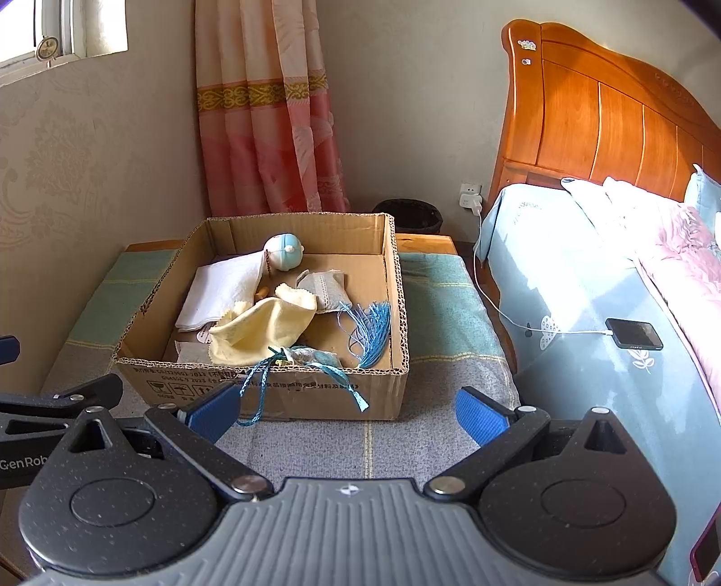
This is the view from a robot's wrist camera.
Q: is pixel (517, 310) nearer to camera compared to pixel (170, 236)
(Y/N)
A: N
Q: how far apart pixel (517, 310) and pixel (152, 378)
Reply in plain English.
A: Close to 35.5 in.
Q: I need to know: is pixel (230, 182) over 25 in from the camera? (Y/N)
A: Y
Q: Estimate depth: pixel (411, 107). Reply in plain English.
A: Roughly 39.6 in.
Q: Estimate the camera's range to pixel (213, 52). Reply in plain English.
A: Around 22.8 in.
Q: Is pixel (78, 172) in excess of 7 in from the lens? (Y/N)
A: Y
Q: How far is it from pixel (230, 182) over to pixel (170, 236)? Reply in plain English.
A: approx 9.1 in
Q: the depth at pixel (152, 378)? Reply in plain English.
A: 9.7 in from the camera.
